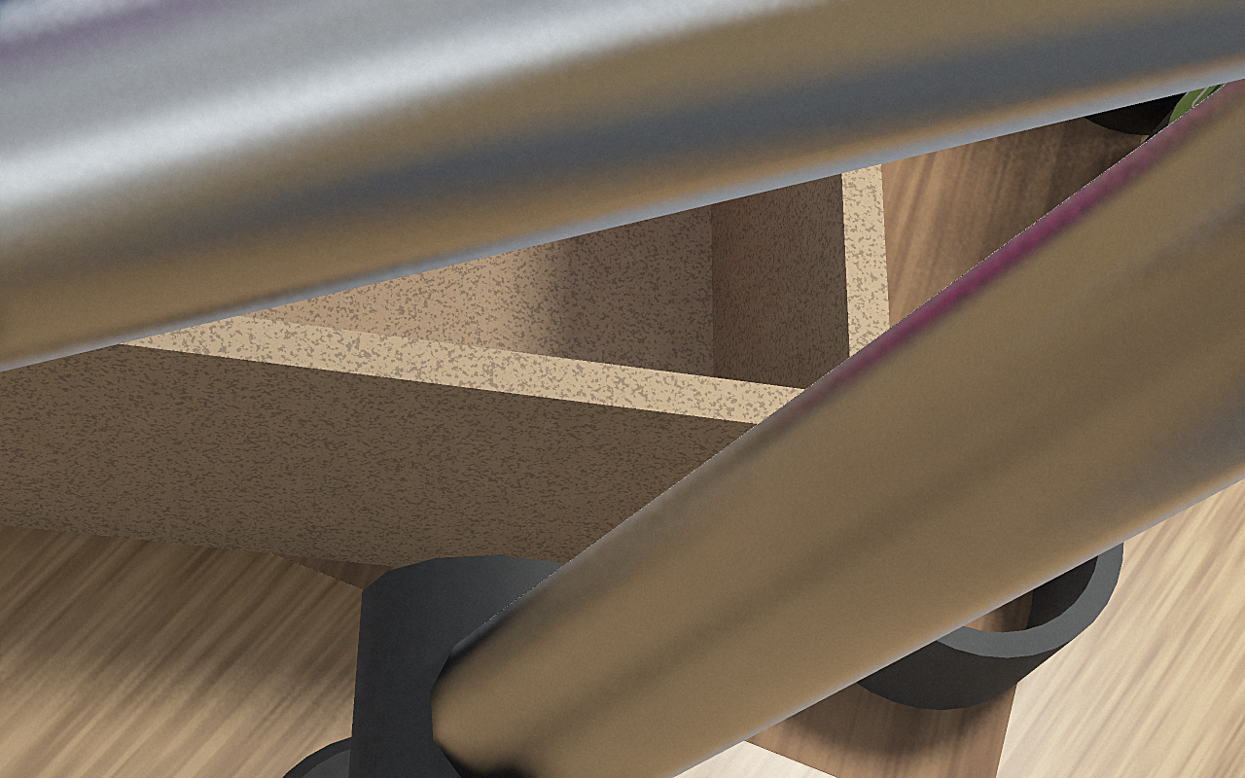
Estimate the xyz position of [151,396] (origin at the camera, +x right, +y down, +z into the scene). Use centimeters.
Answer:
(-11.7, 0.2, 57.4)

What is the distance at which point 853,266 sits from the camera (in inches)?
24.23

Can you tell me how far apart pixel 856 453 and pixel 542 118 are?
0.145 metres

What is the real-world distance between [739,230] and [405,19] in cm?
50.7

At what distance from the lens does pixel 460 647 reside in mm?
477

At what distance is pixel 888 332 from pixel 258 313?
1.216 feet

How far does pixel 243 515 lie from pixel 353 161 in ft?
1.415

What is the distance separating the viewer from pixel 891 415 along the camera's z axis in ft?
1.126

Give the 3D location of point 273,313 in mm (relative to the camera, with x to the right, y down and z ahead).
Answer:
(-105, -23, 695)

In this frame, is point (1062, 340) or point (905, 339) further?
point (905, 339)

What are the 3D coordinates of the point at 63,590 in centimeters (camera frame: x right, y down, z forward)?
(-15.6, 5.6, 64.4)

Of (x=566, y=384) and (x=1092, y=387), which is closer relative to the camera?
(x=1092, y=387)

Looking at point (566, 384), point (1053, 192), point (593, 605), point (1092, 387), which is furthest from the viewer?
point (1053, 192)

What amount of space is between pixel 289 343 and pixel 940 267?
0.283 metres

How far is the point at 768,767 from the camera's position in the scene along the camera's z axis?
67.8cm

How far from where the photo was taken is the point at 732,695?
15.80 inches

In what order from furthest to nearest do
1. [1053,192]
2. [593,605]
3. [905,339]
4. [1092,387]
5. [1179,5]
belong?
[1053,192] → [593,605] → [905,339] → [1092,387] → [1179,5]

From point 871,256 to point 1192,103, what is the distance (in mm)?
191

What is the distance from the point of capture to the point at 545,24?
0.211 m

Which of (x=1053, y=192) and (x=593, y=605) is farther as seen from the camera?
(x=1053, y=192)

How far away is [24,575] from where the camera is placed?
64.3 cm

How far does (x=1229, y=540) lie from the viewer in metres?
0.756

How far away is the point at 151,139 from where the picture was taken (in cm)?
22.2
